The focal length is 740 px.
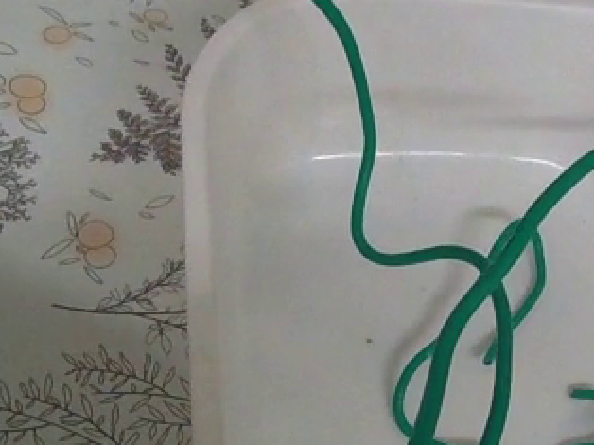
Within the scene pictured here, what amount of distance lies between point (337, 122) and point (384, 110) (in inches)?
0.64

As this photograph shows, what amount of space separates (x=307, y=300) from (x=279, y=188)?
0.127 feet

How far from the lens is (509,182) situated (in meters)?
0.253

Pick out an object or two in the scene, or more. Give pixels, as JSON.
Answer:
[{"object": "white tray", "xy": [233, 180]}, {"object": "green cable", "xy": [500, 286]}]

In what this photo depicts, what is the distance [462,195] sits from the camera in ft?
0.816

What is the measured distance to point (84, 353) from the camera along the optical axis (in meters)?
0.210

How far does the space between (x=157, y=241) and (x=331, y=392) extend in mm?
71

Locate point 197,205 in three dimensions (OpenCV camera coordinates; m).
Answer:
(-0.021, -0.003, 0.163)

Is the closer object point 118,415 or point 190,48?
point 118,415

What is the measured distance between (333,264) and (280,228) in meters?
0.020

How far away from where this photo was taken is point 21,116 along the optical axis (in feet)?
0.815

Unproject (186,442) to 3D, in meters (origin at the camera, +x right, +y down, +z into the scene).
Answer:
(-0.030, 0.060, 0.200)

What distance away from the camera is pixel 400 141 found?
252 mm

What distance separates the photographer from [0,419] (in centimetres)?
19.8

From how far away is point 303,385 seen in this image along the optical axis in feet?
0.684

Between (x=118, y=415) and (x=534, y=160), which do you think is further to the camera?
(x=534, y=160)

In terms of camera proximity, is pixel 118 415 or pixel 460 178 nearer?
pixel 118 415

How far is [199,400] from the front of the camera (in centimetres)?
14.0
